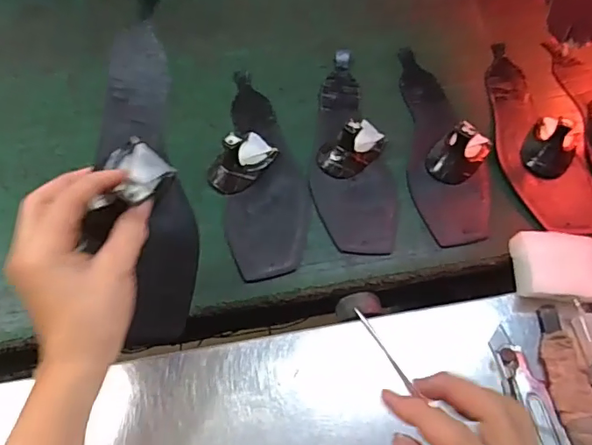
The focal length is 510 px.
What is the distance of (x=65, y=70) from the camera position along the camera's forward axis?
60.0 cm

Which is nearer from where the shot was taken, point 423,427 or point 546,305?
point 423,427

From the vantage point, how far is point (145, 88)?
0.386 meters

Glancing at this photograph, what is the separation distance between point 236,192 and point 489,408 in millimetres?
316

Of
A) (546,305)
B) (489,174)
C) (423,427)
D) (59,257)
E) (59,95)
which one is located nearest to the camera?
(423,427)

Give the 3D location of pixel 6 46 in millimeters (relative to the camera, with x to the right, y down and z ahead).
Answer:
(-356, -216, 622)

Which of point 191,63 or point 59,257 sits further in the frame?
point 191,63

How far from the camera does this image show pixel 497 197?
51.6 centimetres

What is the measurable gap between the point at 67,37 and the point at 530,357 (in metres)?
0.626

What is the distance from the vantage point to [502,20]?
65.5 cm

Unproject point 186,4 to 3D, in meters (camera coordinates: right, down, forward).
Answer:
(-0.142, -0.281, 0.653)

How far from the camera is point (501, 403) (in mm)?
284

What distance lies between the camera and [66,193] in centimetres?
33.7

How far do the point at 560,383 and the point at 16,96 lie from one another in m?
0.621

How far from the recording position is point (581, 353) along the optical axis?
41.4 centimetres

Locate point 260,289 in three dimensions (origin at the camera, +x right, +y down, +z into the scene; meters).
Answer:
(-0.033, 0.062, 0.467)

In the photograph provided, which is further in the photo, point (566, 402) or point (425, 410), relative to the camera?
point (566, 402)

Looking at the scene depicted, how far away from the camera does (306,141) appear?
0.549 m

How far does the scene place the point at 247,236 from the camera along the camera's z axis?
19.28 inches

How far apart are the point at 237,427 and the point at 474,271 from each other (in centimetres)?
25.5

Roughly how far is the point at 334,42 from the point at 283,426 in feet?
1.466

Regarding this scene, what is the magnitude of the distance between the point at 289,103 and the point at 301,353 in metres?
0.290

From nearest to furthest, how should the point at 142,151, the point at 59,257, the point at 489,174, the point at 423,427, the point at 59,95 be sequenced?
the point at 423,427, the point at 59,257, the point at 142,151, the point at 489,174, the point at 59,95
